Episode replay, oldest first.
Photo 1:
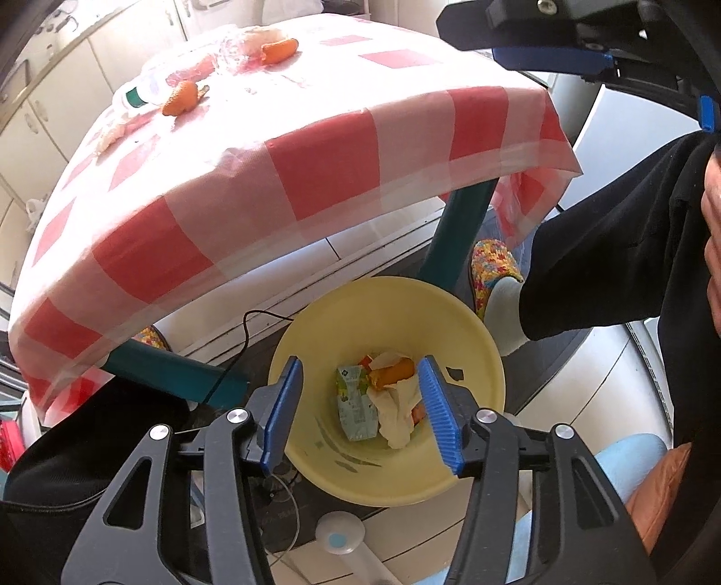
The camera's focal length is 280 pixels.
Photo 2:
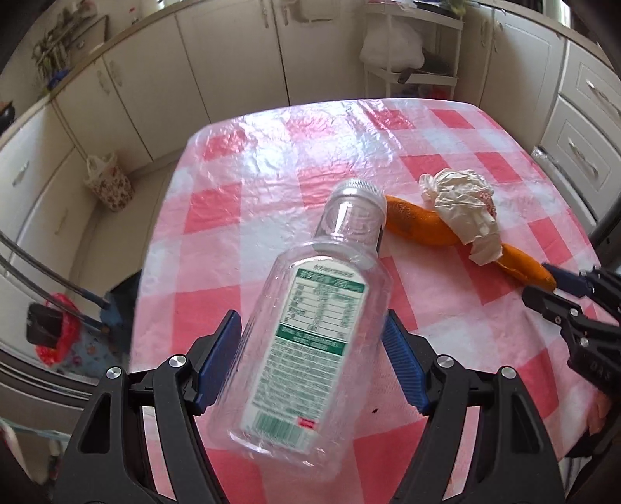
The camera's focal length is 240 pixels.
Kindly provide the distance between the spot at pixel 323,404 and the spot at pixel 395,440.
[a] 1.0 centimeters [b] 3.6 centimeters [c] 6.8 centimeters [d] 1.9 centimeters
[c]
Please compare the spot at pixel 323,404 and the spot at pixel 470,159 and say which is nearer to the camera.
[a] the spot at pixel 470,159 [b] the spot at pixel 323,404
[b]
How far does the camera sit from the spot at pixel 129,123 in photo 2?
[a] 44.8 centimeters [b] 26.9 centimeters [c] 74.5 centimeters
[c]
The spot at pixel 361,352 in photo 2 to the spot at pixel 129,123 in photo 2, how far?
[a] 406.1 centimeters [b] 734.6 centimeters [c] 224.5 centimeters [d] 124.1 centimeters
[d]
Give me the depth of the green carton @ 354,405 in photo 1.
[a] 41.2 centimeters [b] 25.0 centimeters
[a]
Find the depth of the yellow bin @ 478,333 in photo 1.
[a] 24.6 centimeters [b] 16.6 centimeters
[a]
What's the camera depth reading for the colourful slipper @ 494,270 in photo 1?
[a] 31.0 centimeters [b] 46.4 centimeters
[b]
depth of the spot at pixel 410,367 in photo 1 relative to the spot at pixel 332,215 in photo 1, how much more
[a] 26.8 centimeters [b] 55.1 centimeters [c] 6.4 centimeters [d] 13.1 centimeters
[a]
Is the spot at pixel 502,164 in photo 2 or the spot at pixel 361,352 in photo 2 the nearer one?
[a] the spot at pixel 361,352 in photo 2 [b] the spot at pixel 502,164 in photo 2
[a]
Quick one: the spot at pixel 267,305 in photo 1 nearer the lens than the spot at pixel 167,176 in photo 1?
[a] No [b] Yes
[a]
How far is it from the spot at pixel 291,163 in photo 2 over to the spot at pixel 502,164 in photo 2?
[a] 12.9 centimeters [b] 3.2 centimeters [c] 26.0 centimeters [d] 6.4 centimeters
[c]
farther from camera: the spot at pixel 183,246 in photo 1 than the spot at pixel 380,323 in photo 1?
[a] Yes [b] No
[b]
